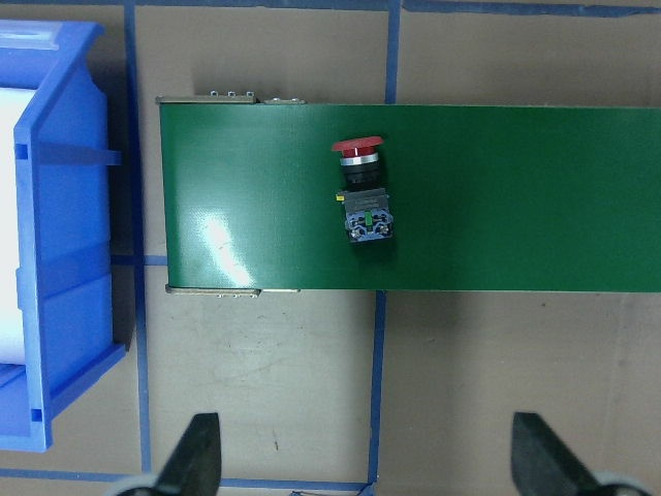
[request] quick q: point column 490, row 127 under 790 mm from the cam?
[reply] Yes.
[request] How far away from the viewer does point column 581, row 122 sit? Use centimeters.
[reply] ~37.5 cm.
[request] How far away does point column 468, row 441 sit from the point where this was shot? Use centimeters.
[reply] ~49.7 cm.
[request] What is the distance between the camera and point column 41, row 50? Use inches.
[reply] ~14.8 in.
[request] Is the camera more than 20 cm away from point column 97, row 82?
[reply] Yes.
